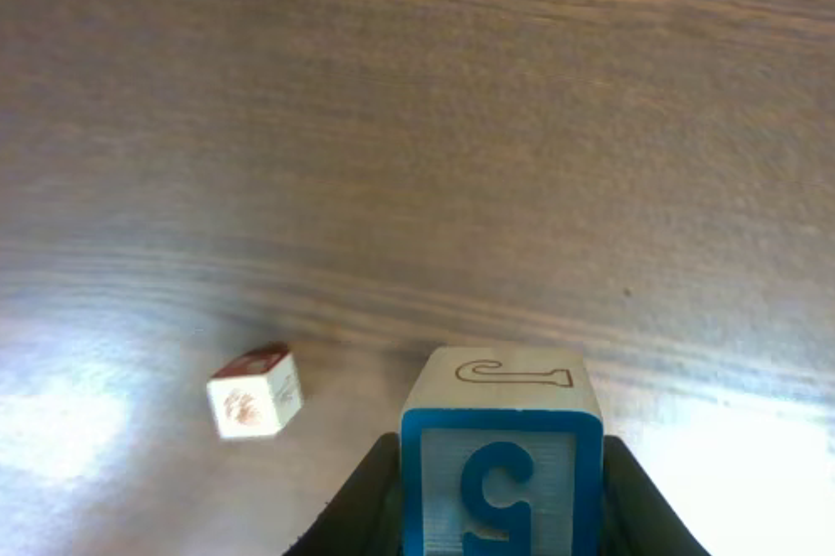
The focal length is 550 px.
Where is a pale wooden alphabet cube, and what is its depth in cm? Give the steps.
Location: (499, 415)
Edge pixels: (402, 458), (602, 458)
Apparent size = 602 - 402 = 200 px
True size: about 3.0 cm
Distance from the camera = focal length * true size / apparent size = 550 * 3.0 / 200 = 8.2 cm
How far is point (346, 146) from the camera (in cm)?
25.7
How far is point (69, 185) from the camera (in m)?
0.271
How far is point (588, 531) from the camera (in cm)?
8.3
